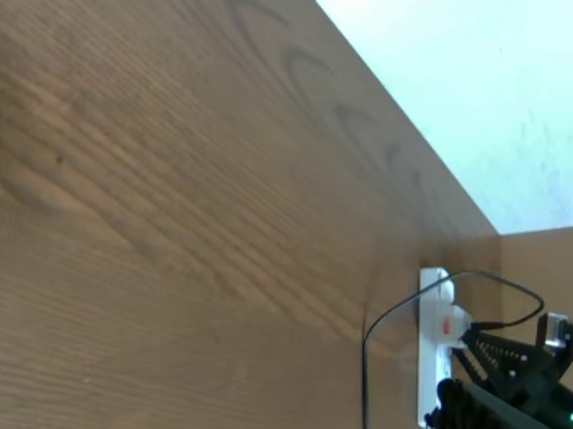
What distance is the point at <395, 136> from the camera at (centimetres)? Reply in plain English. 75.8 cm or so.
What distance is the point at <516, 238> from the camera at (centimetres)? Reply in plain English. 118.3 cm or so.
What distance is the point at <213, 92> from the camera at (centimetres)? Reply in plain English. 42.3 cm or so.
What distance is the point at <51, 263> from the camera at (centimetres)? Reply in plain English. 28.0 cm or so.
